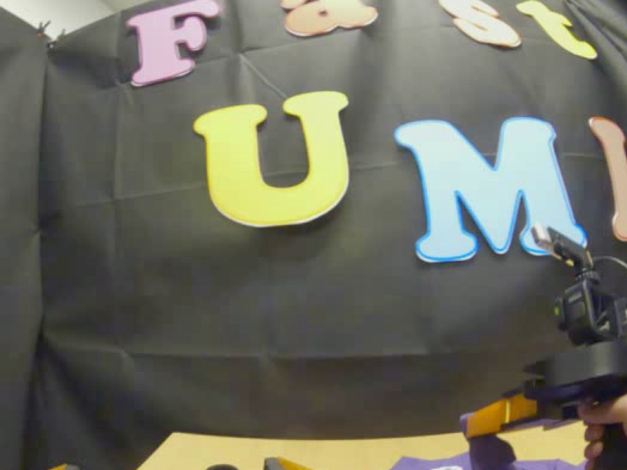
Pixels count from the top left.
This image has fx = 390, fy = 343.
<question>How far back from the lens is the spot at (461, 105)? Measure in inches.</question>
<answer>30.5 in.</answer>
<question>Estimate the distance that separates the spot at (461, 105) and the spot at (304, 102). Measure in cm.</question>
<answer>36.5 cm.</answer>
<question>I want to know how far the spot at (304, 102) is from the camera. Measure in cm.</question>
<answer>86.3 cm.</answer>
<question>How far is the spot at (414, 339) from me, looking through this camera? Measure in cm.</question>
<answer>72.1 cm.</answer>
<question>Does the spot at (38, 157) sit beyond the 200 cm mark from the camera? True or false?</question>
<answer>False.</answer>
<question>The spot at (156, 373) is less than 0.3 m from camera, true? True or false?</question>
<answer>False.</answer>
